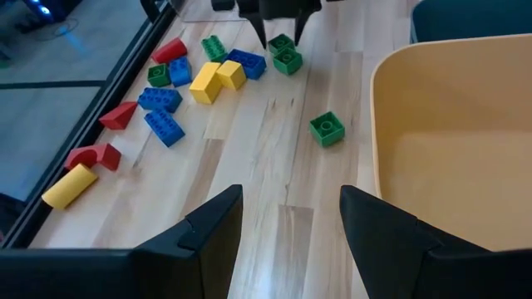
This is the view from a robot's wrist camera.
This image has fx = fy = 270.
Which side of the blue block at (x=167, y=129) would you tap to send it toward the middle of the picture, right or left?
Left.

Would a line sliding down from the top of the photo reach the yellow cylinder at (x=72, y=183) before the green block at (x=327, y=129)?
No.

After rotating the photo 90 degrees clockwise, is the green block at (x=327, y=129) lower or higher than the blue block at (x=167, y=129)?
Lower.

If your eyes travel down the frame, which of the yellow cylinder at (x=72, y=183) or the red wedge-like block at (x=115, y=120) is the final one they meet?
The yellow cylinder.

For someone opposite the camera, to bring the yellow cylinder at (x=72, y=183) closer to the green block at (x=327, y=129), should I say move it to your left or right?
Left.

